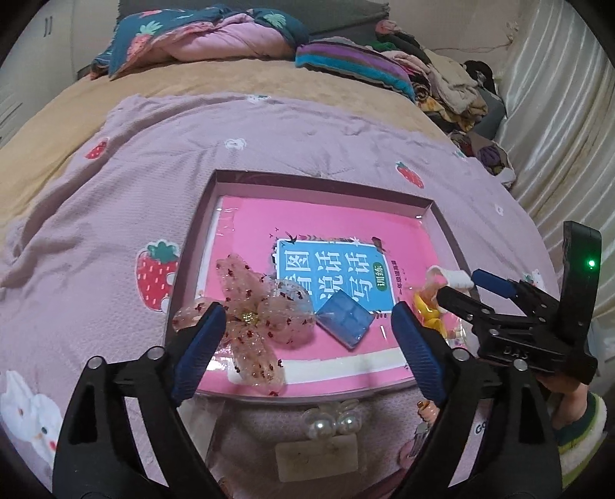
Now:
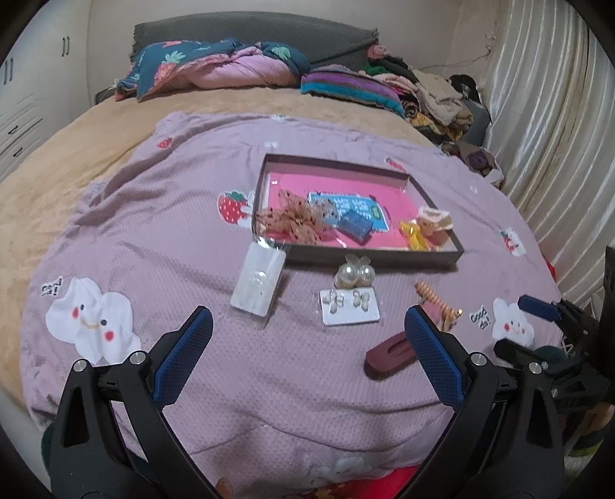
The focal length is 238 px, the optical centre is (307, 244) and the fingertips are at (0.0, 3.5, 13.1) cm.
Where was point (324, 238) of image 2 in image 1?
[291, 344]
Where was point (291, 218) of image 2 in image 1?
[234, 318]
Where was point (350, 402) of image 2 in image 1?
out of view
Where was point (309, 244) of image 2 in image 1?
[257, 389]
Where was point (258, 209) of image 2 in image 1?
[187, 286]
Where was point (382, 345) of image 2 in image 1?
out of view
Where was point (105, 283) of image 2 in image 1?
[32, 381]
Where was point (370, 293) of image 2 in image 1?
[351, 443]
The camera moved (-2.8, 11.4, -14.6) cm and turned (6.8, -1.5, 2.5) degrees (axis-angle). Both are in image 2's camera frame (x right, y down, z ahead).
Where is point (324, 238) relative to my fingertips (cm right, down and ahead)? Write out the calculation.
Same point in image 1: (291, 344)
Lens distortion: small
Corrected for the turn = (291, 344) rotated by (-6.8, 1.5, -2.5) degrees = (302, 380)
Parallax in y = 380 - 238 = 142 px
Pixels from centre = 380 - 244 = 136 px
Depth = (focal length · move down - pixels from centre · move ahead) / parallax = (238 · 11.4 - 136 · (-14.6)) / 142 = (2713.2 - (-1985.6)) / 142 = 4698.8 / 142 = 33.1 cm
Right of the camera = (x - centre x) · depth / focal length = (324 - 307) · 33.1 / 238 = 2.4 cm
Down from the camera = (y - centre y) · depth / focal length = (238 - 244) · 33.1 / 238 = -0.8 cm
Offset = (right, down, depth) - fingertips = (2.4, -0.8, 33.1) - (0.0, 3.5, 13.1) = (2.4, -4.3, 20.0) cm
Between the fingers? no
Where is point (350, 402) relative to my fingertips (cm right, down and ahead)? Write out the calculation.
Same point in image 1: out of view, so can't triangulate
Estimated depth ≈ 18.0 cm
Right of the camera ≈ 4.0 cm
Down from the camera ≈ 14.6 cm
Offset = (right, down, depth) - fingertips = (4.0, 14.6, 18.0) - (0.0, 3.5, 13.1) = (4.0, 11.1, 4.9) cm
Between the fingers? no
